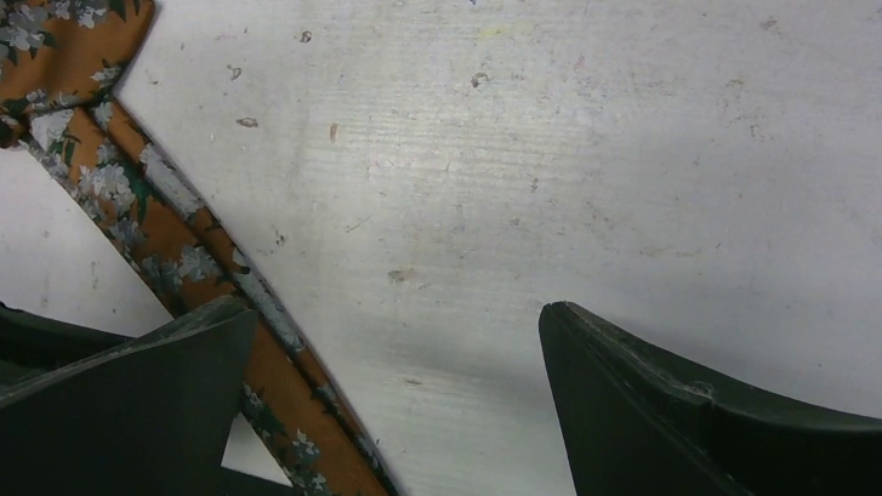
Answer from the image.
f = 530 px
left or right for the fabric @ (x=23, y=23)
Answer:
left
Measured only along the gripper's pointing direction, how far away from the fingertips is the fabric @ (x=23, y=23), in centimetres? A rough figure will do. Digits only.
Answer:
16
